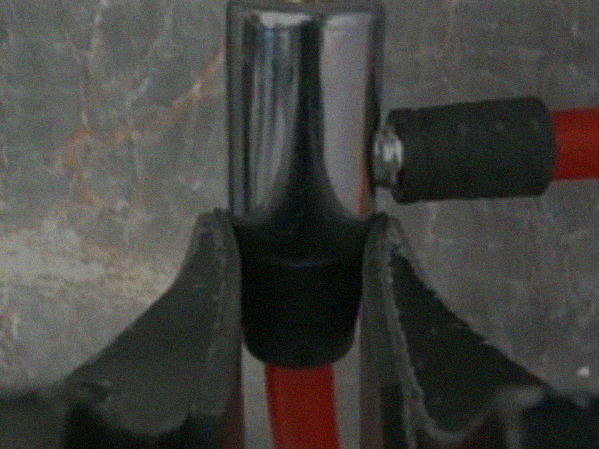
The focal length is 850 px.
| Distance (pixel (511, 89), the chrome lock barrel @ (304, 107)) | 17.0 cm |
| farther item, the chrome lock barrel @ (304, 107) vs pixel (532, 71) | pixel (532, 71) |
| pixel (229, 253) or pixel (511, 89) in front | pixel (229, 253) |
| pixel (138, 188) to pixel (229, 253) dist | 16.8 cm |
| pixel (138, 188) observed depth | 28.5 cm |
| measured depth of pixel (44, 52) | 28.6 cm |
